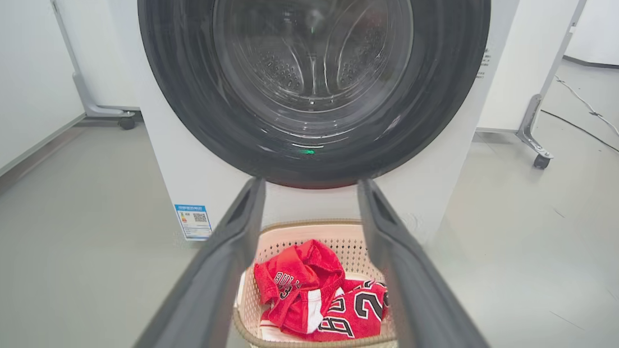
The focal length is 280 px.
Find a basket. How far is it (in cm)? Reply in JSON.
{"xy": [294, 227], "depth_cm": 50.1}
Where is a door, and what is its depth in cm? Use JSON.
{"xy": [313, 56], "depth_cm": 43.7}
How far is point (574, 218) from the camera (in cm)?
72.3
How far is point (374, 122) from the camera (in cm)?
43.8
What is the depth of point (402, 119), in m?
0.414
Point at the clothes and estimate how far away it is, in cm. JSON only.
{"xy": [317, 297], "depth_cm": 43.3}
